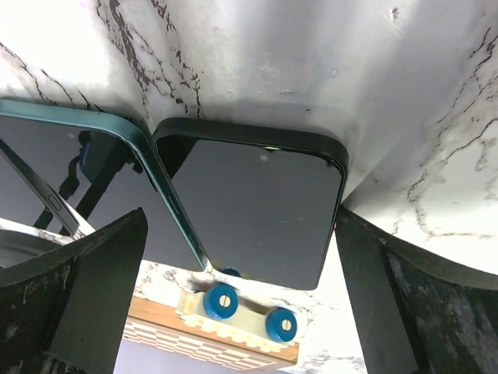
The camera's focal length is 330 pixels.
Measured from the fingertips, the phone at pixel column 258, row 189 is 25 mm away.
